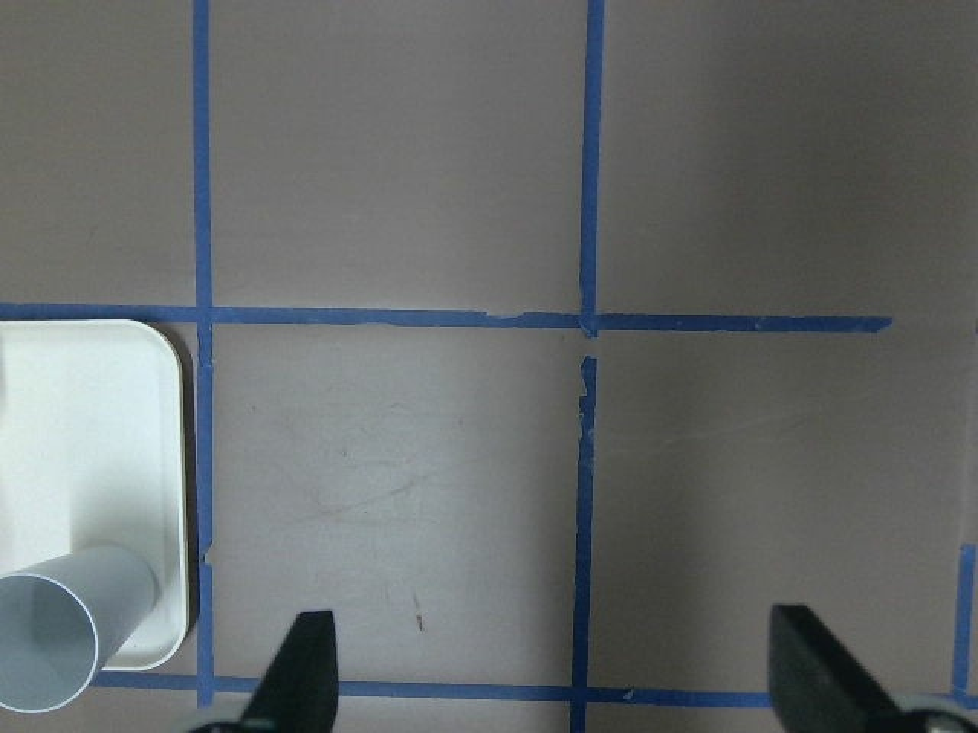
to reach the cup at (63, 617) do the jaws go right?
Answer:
No
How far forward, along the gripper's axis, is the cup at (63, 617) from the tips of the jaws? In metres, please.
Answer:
0.259
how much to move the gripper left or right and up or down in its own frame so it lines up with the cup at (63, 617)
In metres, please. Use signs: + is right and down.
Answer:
-0.275, 0.122
